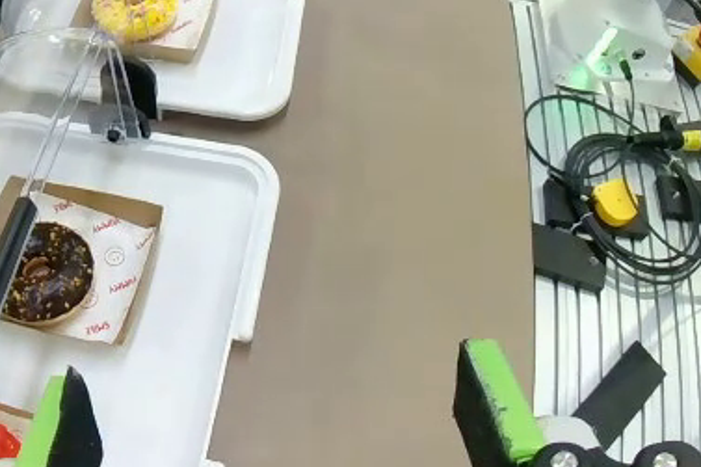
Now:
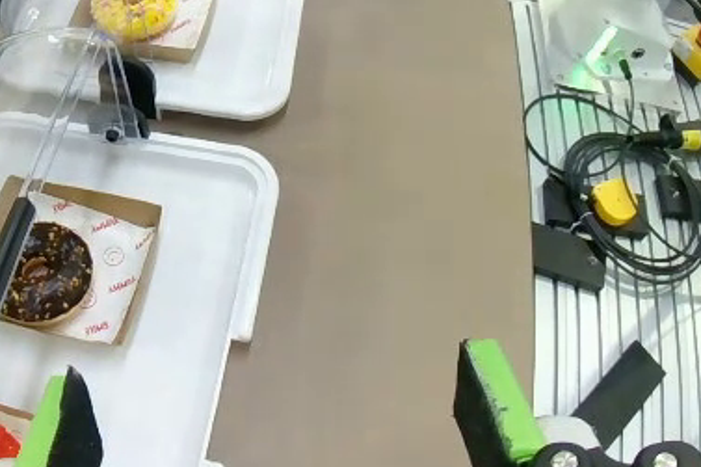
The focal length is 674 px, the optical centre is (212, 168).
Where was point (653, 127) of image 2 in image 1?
[654, 128]
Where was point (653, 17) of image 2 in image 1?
[654, 18]
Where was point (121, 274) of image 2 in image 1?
[122, 274]
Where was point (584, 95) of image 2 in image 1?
[585, 96]
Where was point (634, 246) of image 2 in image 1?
[635, 246]
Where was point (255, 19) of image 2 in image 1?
[256, 20]
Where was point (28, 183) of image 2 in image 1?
[30, 183]
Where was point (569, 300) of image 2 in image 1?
[570, 300]
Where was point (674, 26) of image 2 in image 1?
[674, 27]
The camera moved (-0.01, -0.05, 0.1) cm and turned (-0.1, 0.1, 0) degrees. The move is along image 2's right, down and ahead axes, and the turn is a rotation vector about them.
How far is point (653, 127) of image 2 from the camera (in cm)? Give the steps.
Match in image 1: (654, 128)
Lens distortion: too large to triangulate
Estimated depth ~ 82.7 cm
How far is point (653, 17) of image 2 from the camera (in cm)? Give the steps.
Match in image 1: (654, 18)
Lens distortion: too large to triangulate
Estimated depth ~ 80.4 cm
